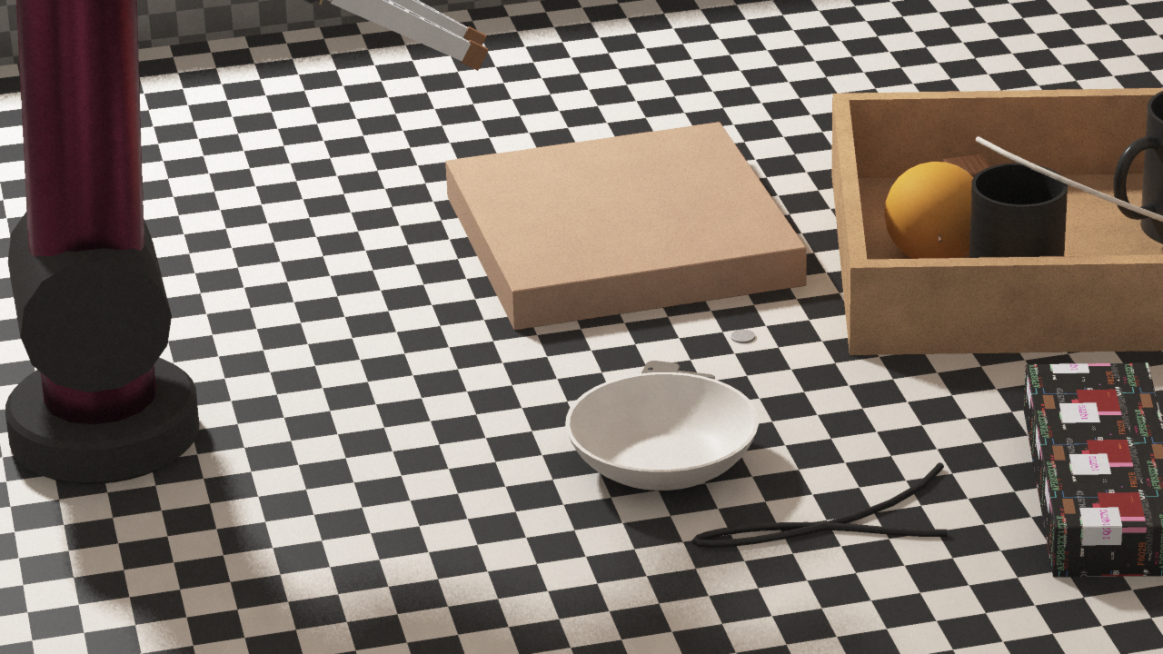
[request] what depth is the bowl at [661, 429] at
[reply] 2.47 m
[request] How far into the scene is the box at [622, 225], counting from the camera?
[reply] 2.68 m
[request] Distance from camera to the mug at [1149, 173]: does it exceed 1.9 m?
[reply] yep
